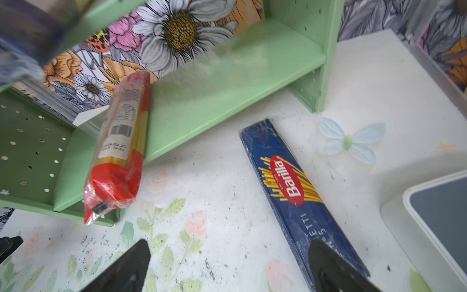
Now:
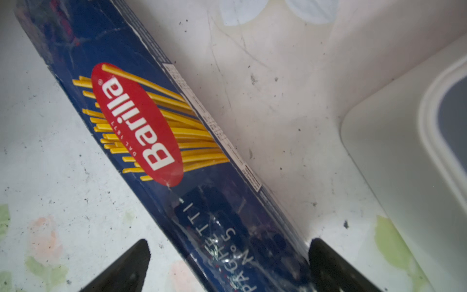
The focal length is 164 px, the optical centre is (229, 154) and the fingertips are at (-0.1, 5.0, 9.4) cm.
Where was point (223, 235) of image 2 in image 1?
[319, 231]
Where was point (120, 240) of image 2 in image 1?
[241, 236]
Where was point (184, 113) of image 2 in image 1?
[305, 179]
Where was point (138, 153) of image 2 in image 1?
[284, 188]
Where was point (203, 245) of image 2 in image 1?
[310, 232]
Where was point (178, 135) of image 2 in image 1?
[303, 186]
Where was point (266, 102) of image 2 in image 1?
[338, 188]
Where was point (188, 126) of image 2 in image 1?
[307, 184]
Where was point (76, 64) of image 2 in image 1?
[265, 153]
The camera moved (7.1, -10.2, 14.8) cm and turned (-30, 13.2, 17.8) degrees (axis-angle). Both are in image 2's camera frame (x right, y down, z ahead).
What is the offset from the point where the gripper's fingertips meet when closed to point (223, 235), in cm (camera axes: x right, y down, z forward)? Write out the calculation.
In image 1: (319, 231)
Lens distortion: small
Without the rotation = (319, 231) rotated by (30, -13.2, -17.8) degrees = (275, 118)
Parallax in y = 118 − 235 = -117 px
Pixels from centre = 118 − 154 = -36 px
Depth = (focal length × move down − pixels from centre × move ahead) ÷ parallax = (164 × (-10.2) − (-36) × 14.8) ÷ (-117) = (-1672.8 − (-532.8)) ÷ (-117) = -1140 ÷ (-117) = 9.7 cm
Right of the camera ≈ -0.3 cm
Down from the camera ≈ 4.5 cm
Offset = (right, down, depth) − fingertips = (-0.3, 4.5, 9.7) − (-0.1, 5.0, 9.4) = (-0.2, -0.5, 0.3) cm
Would the fingertips close on that exact spot? maybe
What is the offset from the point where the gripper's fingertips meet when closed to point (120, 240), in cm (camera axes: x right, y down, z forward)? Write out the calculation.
In image 1: (241, 236)
Lens distortion: small
Without the rotation = (241, 236) rotated by (30, -13.2, -17.8) degrees = (213, 144)
Parallax in y = 144 − 240 = -96 px
Pixels from centre = 144 − 154 = -10 px
Depth = (focal length × move down − pixels from centre × move ahead) ÷ parallax = (164 × (-10.2) − (-10) × 14.8) ÷ (-96) = (-1672.8 − (-148)) ÷ (-96) = -1524.8 ÷ (-96) = 15.9 cm
Right of the camera ≈ -10.5 cm
Down from the camera ≈ 7.8 cm
Offset = (right, down, depth) − fingertips = (-10.5, 7.8, 15.9) − (-0.1, 5.0, 9.4) = (-10.4, 2.8, 6.5) cm
Would the fingertips close on that exact spot? no
